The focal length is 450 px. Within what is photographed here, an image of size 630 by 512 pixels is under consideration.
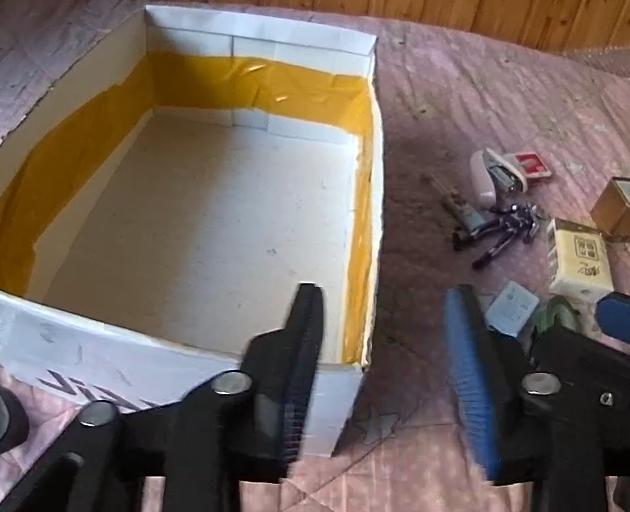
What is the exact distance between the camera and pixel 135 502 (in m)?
0.07

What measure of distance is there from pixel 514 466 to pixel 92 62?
0.36 meters

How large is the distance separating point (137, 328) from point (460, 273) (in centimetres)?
24.7

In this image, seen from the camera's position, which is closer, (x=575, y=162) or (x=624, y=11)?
(x=575, y=162)

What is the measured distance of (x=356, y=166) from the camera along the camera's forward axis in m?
0.41

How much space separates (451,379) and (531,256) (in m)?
0.15

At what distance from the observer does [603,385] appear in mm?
113

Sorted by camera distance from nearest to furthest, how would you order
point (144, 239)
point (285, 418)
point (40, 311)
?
point (285, 418) → point (40, 311) → point (144, 239)

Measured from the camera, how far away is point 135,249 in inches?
13.20

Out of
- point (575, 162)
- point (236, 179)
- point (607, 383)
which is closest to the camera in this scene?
point (607, 383)

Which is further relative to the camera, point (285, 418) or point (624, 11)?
point (624, 11)

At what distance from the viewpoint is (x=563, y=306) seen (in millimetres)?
313

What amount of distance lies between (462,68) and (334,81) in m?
0.30

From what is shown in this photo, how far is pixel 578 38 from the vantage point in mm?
649

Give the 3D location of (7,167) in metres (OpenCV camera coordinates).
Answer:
(-0.191, -0.043, 0.229)

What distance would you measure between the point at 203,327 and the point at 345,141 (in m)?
0.23

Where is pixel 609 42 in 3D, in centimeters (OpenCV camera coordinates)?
(54.0, -38.2, 64.2)

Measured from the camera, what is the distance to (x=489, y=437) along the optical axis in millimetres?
74

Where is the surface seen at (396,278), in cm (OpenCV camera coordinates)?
(6.1, 1.8, 34.3)

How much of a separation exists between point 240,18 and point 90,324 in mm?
299

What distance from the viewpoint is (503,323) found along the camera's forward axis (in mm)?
300

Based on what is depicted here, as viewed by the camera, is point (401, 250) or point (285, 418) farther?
point (401, 250)

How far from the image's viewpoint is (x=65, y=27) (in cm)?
56.3
